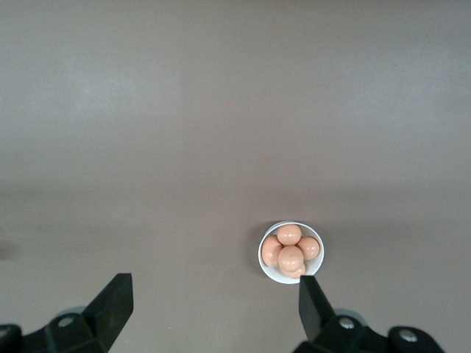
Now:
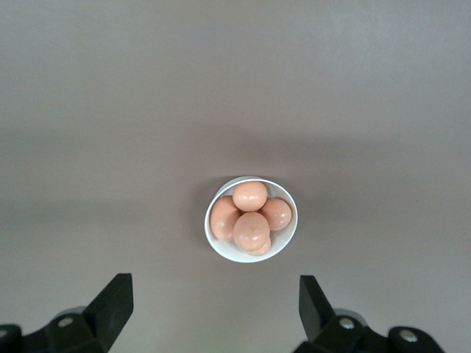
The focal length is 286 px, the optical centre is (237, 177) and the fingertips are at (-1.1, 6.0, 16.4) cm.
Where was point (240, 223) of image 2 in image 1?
[282, 253]
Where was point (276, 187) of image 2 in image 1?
[307, 229]
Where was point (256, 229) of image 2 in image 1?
[293, 256]
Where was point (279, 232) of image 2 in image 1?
[310, 261]
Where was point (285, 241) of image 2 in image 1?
[315, 268]
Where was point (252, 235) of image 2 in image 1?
[291, 260]
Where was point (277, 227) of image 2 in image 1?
[308, 257]
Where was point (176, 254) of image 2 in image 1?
[237, 278]
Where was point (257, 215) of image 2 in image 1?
[294, 247]
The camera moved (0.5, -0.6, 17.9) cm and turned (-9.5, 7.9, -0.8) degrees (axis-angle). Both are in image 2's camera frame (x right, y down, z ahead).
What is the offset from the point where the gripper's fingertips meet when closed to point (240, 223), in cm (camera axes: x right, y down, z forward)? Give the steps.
In image 1: (282, 253)
Lens distortion: small
With the camera's turn undone = (282, 253) rotated by (9.5, -7.9, 0.8) degrees = (241, 204)
Disparity in y = 204 - 223 = -19 px
Pixels from centre = 204 - 177 = 27 px
Depth = (focal length · move down - pixels from centre · move ahead) / disparity = (286 · (-0.6) - 27 · 17.9) / (-19) = (-171.6 - 483.3) / (-19) = -654.9 / (-19) = 34.5 cm
Right of the camera = (x - centre x) · depth / focal length = (240 - 237) · 34.5 / 286 = 0.4 cm
Down from the camera = (y - centre y) · depth / focal length = (223 - 177) · 34.5 / 286 = 5.5 cm
Offset = (right, down, depth) - fingertips = (0.4, 5.5, 34.5) - (-1.1, 6.0, 16.4) = (1.5, -0.5, 18.1) cm
Would the fingertips close on that exact spot? no
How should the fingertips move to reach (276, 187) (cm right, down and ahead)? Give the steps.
In image 1: (307, 229)
Lens distortion: small, but there's too little parallax to triangulate reliably
Depth by eye ≈ 35.9 cm
Right of the camera = (x - centre x) · depth / focal length = (276 - 237) · 35.9 / 286 = 4.9 cm
Down from the camera = (y - centre y) · depth / focal length = (187 - 177) · 35.9 / 286 = 1.3 cm
Offset = (right, down, depth) - fingertips = (4.9, 1.3, 35.9) - (-1.1, 6.0, 16.4) = (6.0, -4.7, 19.5) cm
Would the fingertips close on that exact spot? no
